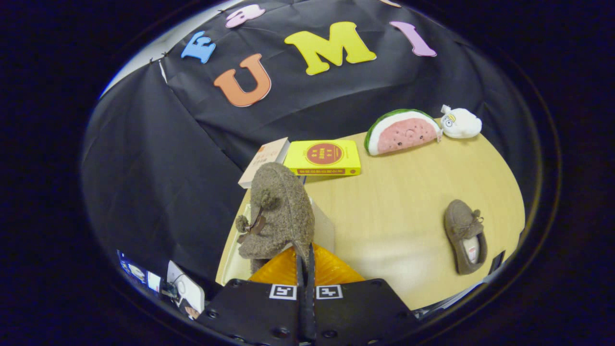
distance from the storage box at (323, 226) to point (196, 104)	1.139 m.
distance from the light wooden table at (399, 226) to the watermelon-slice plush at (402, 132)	0.346 m.
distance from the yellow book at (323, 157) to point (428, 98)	0.724 m.
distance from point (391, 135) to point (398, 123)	0.054 m.
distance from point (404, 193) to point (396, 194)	0.025 m.
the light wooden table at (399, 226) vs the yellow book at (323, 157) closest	The light wooden table.
